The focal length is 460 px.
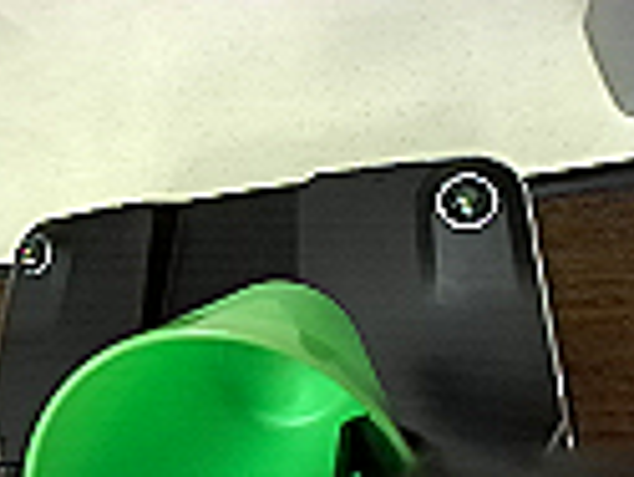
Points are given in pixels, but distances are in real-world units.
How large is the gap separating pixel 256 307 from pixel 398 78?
0.741 metres

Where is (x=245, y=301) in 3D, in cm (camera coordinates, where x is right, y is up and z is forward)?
(-2.6, -2.3, 16.4)

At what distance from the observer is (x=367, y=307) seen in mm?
449

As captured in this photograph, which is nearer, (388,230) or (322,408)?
(322,408)

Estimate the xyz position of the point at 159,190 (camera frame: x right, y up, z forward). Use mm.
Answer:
(-316, 97, 917)

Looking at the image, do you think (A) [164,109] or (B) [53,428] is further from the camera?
(A) [164,109]

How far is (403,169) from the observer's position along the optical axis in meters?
0.471

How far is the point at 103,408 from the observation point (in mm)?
139

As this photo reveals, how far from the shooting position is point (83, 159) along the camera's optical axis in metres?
0.997

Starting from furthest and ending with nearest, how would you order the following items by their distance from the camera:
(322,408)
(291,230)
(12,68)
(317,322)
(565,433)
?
(12,68), (291,230), (565,433), (322,408), (317,322)

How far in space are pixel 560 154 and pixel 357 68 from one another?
0.372 meters

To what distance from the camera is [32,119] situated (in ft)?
3.532

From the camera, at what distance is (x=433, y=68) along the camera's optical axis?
0.791 m

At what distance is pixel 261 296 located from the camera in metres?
0.172

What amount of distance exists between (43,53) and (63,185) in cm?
37.1

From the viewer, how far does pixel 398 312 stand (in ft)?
1.441

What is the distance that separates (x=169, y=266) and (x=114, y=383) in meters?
0.463

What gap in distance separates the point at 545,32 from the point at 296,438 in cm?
79.4

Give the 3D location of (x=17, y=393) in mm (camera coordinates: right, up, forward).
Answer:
(-381, -198, 576)

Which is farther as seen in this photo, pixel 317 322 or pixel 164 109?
pixel 164 109

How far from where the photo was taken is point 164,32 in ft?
3.258

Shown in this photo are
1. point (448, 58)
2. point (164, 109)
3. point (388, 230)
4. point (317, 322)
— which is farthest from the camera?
point (164, 109)

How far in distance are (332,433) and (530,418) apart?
11.34 inches
